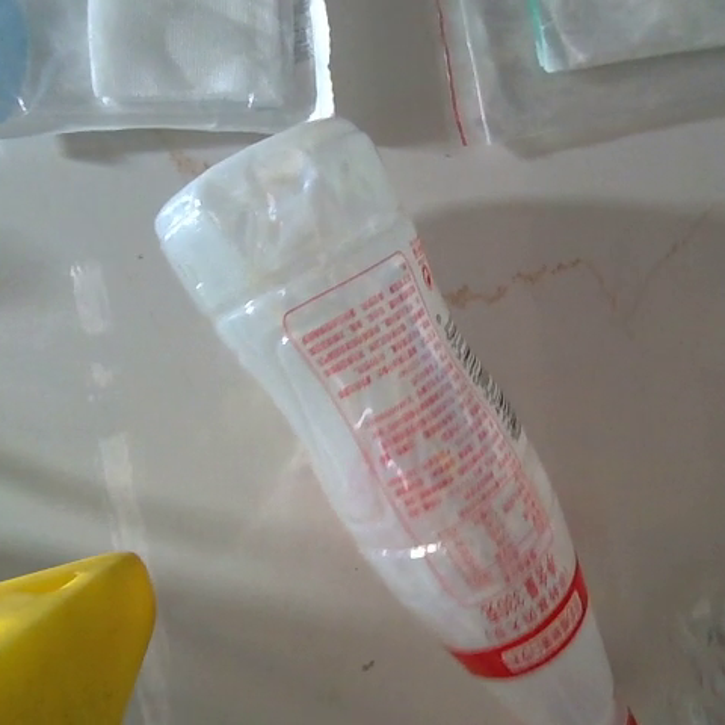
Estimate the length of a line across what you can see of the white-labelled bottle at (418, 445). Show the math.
Real size ≈ 4.9 cm
Opposite edges: (326, 494), (505, 399)
Size in the image = √((505 − 326)² + (494 − 399)²) = 203 px
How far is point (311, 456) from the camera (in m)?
0.14
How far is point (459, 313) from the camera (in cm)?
18.6
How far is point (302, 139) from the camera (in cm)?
11.8
